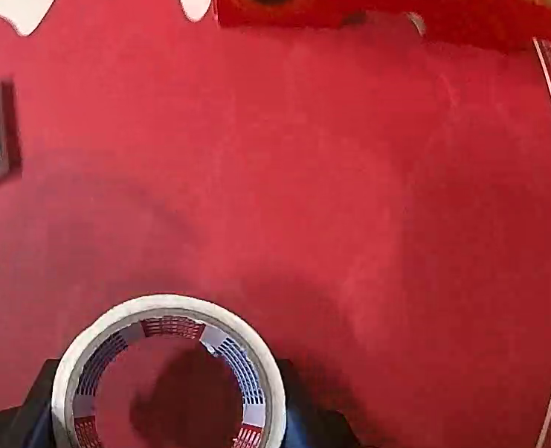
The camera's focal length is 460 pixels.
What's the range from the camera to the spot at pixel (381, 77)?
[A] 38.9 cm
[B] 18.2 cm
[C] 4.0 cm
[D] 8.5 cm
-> B
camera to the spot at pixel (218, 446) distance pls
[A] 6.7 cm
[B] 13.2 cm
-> B
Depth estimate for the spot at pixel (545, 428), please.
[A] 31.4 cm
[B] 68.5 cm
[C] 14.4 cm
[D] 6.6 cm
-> C
